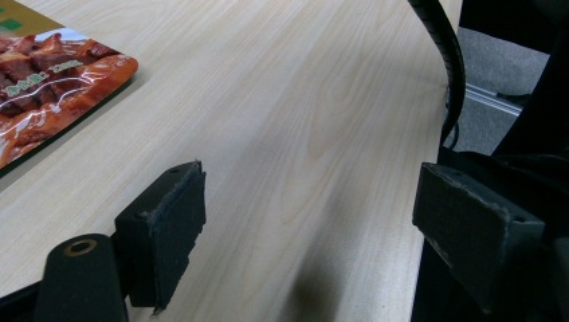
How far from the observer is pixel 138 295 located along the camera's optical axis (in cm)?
6.8

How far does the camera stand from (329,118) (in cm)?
18.7

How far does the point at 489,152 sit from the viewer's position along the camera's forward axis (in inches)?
40.35

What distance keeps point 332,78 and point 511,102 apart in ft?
4.286

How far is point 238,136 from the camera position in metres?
0.172

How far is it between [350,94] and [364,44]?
6.1 centimetres

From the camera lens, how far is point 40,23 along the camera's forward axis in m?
0.200

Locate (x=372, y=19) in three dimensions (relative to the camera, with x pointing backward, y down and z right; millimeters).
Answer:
(-257, -126, 78)

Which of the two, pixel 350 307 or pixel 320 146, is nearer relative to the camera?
pixel 350 307

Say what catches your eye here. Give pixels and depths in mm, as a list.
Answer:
- table (302,101): 193 mm
- red snack bag (47,94): 162 mm

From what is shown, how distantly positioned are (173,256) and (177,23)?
0.676 feet

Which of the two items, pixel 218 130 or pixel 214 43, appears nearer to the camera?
pixel 218 130

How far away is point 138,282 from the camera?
68 mm

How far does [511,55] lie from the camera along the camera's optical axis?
132.6 centimetres

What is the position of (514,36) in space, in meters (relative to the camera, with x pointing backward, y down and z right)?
(-1.205, -0.519, 0.959)

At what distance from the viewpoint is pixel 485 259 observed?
0.067 meters

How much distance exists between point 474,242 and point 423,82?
176 millimetres

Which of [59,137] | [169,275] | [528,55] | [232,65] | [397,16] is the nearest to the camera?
[169,275]
